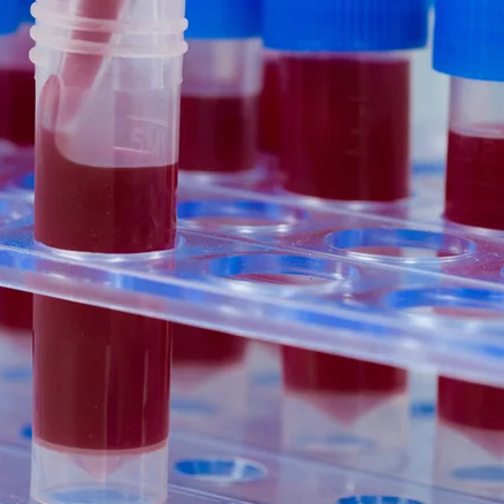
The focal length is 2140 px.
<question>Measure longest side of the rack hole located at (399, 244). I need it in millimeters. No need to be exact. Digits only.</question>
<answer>16</answer>
